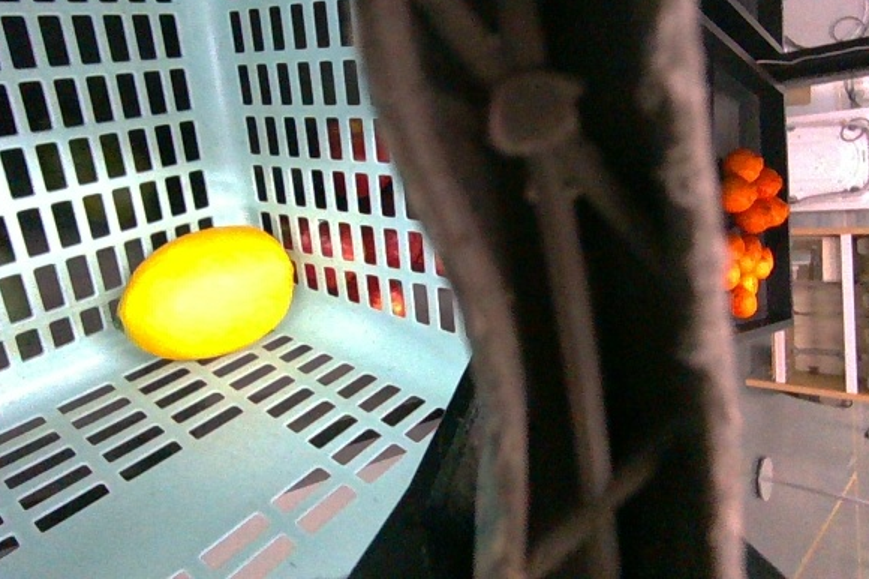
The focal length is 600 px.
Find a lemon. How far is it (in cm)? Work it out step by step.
Location: (207, 293)
Opposite edges: (190, 233), (223, 355)
Apparent size = √((223 − 190)² + (355 − 233)²) = 126 px
Physical size ≈ 6.6 cm
Distance from the camera = focal length × physical size ÷ apparent size = 600 × 6.6 ÷ 126 = 31.4 cm
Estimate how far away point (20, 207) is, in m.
0.264
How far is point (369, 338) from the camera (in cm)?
31.9
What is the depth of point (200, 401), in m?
0.288
